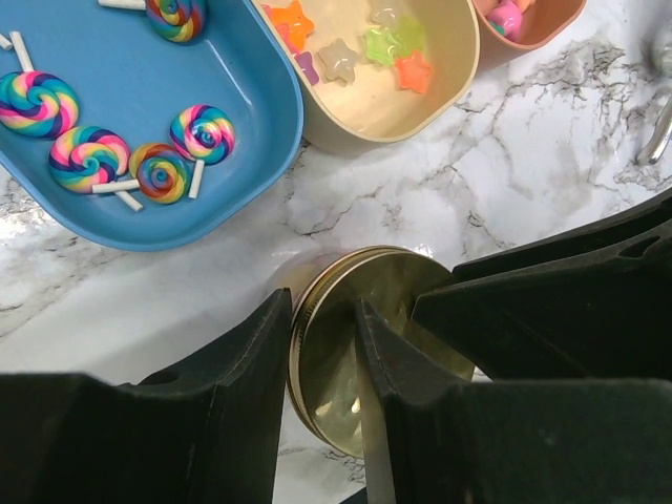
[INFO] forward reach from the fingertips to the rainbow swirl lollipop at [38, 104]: 0.062m.
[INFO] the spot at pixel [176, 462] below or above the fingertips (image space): Below.
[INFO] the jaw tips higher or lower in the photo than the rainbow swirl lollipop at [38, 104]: Lower.
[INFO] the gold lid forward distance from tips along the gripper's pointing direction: 0.014m.
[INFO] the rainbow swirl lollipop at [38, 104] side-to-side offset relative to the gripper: Left by 0.108m.
